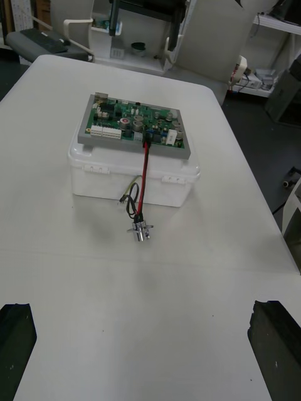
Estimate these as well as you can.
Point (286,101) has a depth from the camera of 2426 mm.
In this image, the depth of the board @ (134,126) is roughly 430 mm.
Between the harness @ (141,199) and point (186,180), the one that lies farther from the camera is point (186,180).
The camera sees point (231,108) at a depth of 2691 mm.
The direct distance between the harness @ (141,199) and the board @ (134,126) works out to 132 mm.
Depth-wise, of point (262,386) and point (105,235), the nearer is point (262,386).
